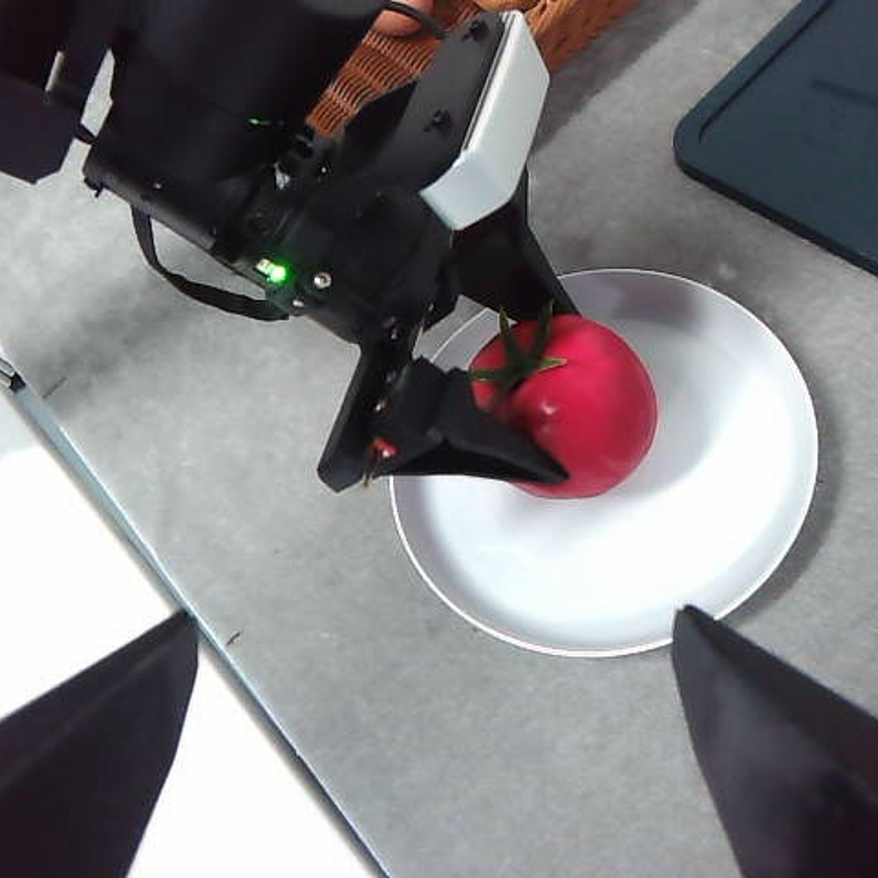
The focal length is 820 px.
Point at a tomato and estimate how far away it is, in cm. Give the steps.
Position in the image: (560, 379)
Edges: (529, 320), (611, 487)
Size in the image = √((611 - 529)² + (487 - 320)²) = 186 px
Actual size ≈ 7.5 cm
Distance from the camera = focal length × actual size / size in the image = 820 × 7.5 / 186 = 33.1 cm
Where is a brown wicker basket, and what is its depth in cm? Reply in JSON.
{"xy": [410, 55], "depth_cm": 52.3}
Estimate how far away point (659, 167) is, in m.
0.436
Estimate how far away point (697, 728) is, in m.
0.112
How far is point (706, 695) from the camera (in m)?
0.108
